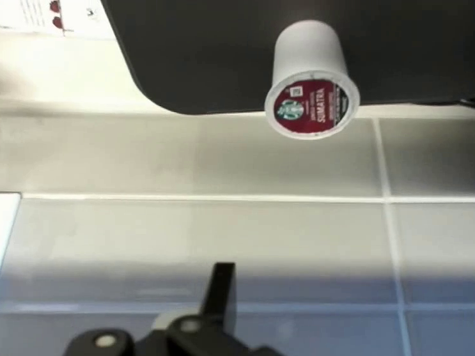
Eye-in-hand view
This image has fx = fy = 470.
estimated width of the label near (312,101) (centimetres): 4
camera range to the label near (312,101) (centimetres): 24
